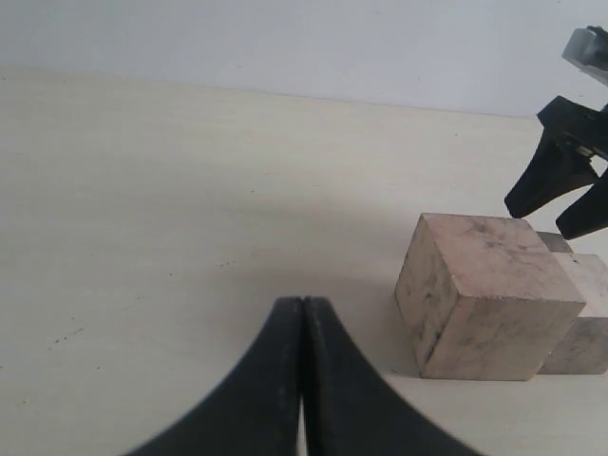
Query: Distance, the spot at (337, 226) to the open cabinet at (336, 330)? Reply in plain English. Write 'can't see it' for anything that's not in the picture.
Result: can't see it
Query: How far from the camera would you say the largest cube is? Reply in plain English. Write 'can't see it' for anything that's not in the picture.
Result: The largest cube sits about 26.7cm away.
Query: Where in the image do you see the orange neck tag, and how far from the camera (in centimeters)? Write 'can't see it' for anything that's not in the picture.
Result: can't see it
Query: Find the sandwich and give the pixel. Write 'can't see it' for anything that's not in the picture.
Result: can't see it
